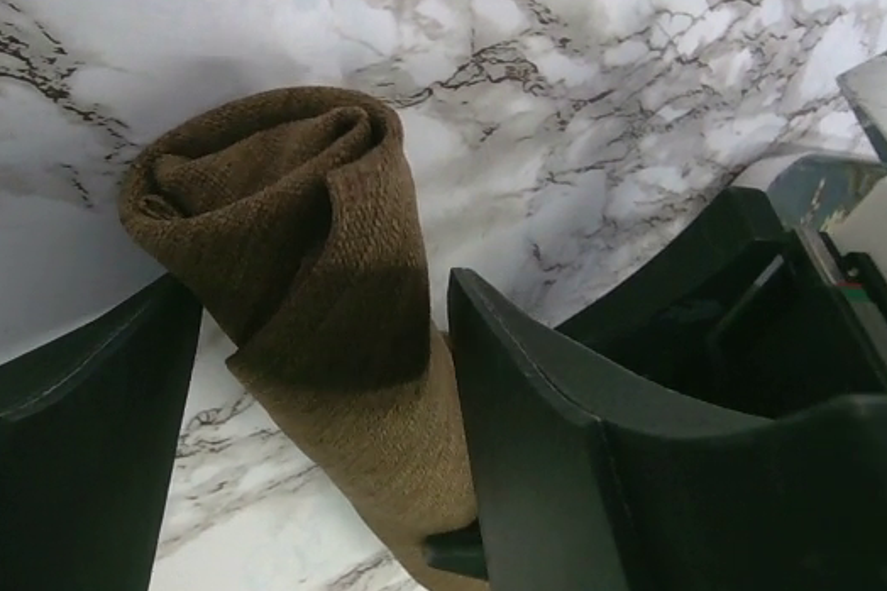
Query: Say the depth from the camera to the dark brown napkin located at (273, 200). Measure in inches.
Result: 4.7
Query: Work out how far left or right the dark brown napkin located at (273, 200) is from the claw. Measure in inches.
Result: 0.3 to the left
